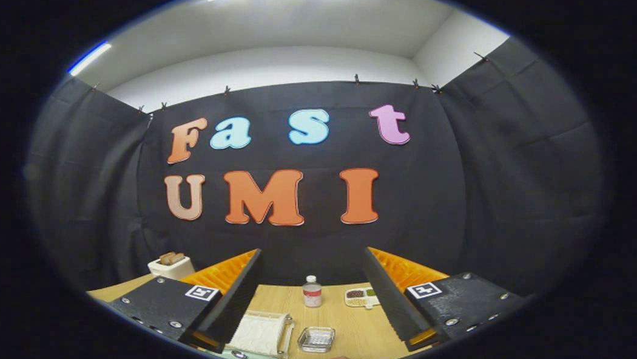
**Question:** At which pixel can you see the toaster, and how far away, in metres?
**Answer:** (171, 265), 0.551 m

**Question:** Checking: how far is the point at (369, 203) from my camera right now?
**Answer:** The camera is separated from the point at (369, 203) by 0.775 m.

**Question:** How far does the point at (301, 263) sit from the divided tray at (361, 297)?
**Answer:** A string stretched from the divided tray at (361, 297) to the point at (301, 263) would measure 0.295 m.

**Question:** Range to the point at (235, 204)?
**Answer:** Looking through the camera, the point at (235, 204) is about 0.777 m away.

**Question:** Locate a bottle and estimate the distance from the camera (metres).
**Answer:** (312, 291), 0.507 m

